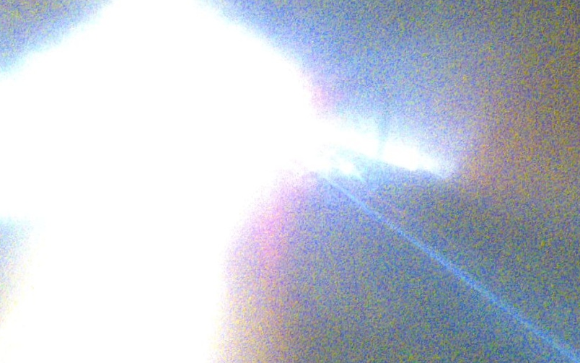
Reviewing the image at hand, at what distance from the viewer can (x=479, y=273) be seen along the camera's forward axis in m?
10.6

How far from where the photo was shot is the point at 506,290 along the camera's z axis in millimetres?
9570

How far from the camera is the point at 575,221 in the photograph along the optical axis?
1243 centimetres

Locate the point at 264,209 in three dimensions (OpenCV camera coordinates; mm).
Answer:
(-609, 620, 27541)

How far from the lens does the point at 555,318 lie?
26.8 ft

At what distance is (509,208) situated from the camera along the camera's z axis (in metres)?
14.6

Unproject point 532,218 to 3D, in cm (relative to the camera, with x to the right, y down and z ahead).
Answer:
(279, 40, 1364)

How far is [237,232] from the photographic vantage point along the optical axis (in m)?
27.6

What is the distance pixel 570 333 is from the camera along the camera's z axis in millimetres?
7778

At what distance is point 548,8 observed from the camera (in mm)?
13927

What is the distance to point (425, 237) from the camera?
13.2 metres

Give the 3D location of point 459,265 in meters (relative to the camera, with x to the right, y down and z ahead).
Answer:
(1.57, 0.73, 10.97)
